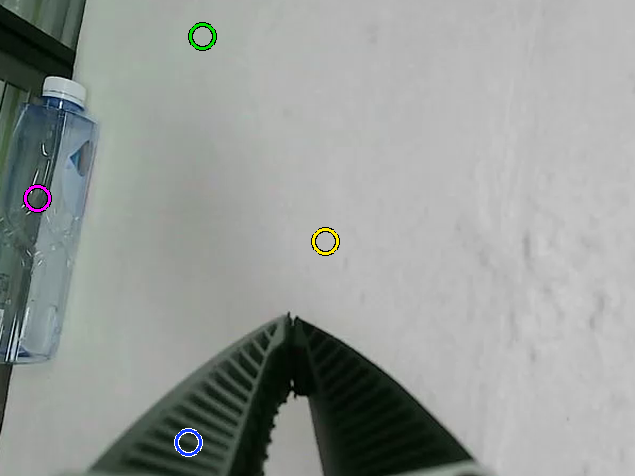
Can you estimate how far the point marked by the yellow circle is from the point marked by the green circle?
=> The actual distance between the point marked by the green circle and the point marked by the yellow circle is close to 210 mm.
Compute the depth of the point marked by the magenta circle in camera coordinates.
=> From where the picture was taken, the point marked by the magenta circle is about 393 mm away.
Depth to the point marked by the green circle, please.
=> The picture puts the point marked by the green circle at a depth of 408 mm.
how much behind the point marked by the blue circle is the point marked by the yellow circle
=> The point marked by the yellow circle is more remote from the camera than the point marked by the blue circle by 257 mm.
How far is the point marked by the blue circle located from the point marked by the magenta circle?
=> The straight-line distance between the point marked by the blue circle and the point marked by the magenta circle is 375 mm.
